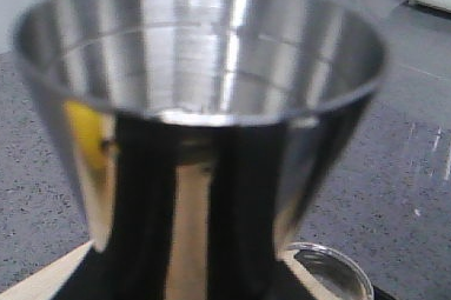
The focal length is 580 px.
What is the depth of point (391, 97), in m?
0.616
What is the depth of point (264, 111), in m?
0.113
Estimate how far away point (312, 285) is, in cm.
34.5
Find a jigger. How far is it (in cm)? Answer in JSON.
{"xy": [201, 97], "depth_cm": 11.6}
